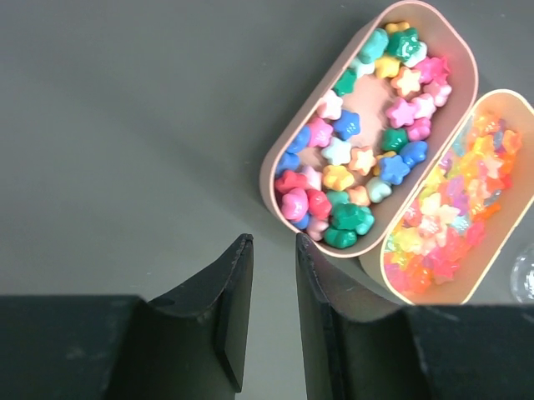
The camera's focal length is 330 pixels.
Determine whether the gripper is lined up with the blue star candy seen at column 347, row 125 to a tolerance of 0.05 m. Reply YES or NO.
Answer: NO
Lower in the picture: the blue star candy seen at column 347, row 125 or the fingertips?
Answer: the fingertips
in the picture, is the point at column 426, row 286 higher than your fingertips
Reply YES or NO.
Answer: NO
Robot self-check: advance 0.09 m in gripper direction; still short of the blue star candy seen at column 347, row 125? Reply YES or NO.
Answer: YES
